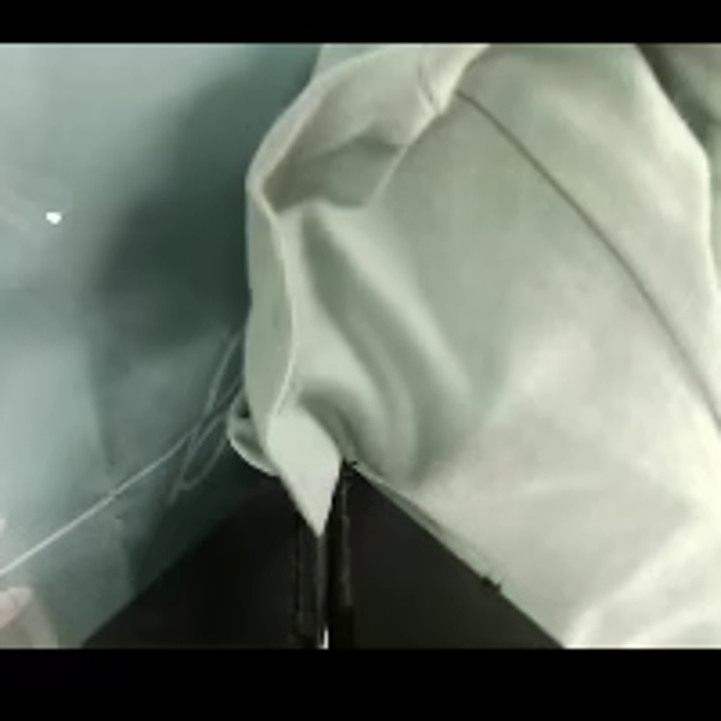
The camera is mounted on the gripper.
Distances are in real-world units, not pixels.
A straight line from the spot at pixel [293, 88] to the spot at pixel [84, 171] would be 4.4 centimetres long.
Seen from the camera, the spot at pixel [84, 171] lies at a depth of 13.0 centimetres.
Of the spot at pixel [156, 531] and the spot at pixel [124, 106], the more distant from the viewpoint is the spot at pixel [156, 531].
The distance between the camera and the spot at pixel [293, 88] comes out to 15.5 centimetres.
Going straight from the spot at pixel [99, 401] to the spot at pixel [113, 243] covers 3.1 centimetres.
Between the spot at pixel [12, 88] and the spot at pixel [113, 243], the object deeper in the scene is the spot at pixel [113, 243].
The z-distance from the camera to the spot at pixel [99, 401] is 15.5 centimetres.
